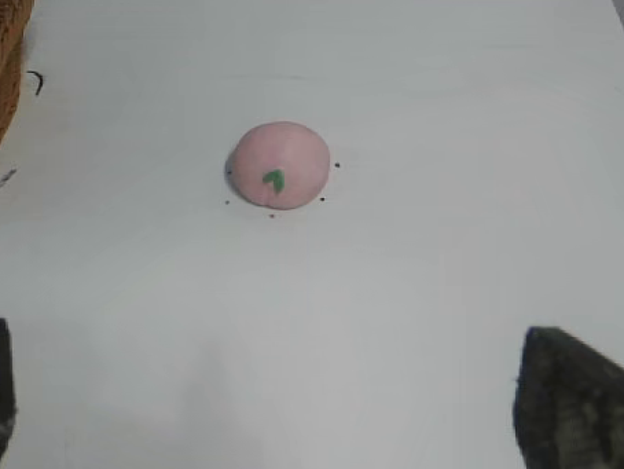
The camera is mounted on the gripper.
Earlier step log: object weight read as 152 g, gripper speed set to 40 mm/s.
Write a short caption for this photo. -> A rounded pink object with a small green mark sits on a white surface.
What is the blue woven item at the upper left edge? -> The woven item there is brown, not blue, and looks like part of a basket.
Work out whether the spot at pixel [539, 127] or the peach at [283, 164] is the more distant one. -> the spot at pixel [539, 127]
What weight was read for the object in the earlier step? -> 152 g
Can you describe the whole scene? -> A rounded pink object with a green leaf-like mark rests on a pale, mostly empty surface, with a few small dark dots around it. Part of a brown woven item shows at the upper left edge. Dark, blurry shapes, probably the gripper's fingers, poke in at the lower left and lower right.
